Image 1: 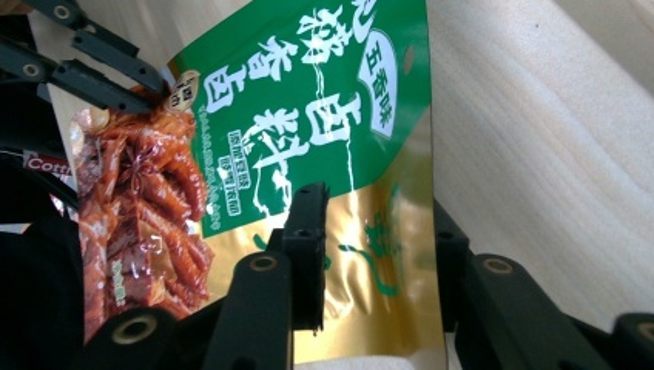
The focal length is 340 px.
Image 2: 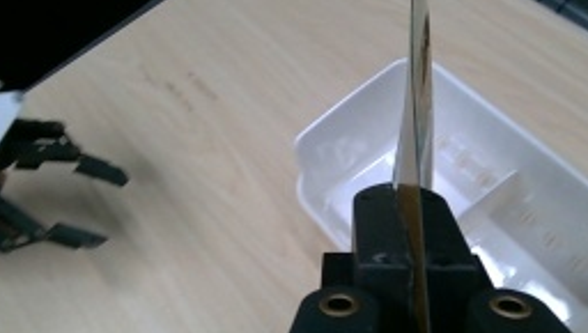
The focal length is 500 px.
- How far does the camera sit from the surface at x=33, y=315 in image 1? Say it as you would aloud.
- twenty-seven centimetres
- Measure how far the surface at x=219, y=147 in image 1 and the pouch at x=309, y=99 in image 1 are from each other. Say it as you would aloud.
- five centimetres
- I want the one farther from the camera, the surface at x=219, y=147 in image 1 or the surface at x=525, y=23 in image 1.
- the surface at x=219, y=147 in image 1
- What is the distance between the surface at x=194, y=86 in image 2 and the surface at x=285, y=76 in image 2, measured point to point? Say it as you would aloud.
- ten centimetres
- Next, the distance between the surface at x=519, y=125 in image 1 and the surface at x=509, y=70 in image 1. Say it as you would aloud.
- two centimetres
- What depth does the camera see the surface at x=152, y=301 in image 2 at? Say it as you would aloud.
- forty-three centimetres
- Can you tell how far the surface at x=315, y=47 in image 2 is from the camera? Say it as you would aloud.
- fifty-three centimetres
